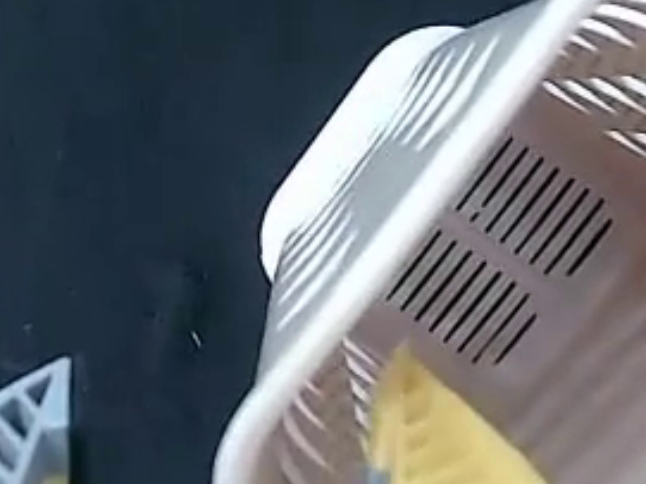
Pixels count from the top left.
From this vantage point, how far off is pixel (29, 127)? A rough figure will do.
244 mm
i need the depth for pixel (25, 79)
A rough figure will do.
243 mm
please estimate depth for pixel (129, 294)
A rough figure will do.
251 mm
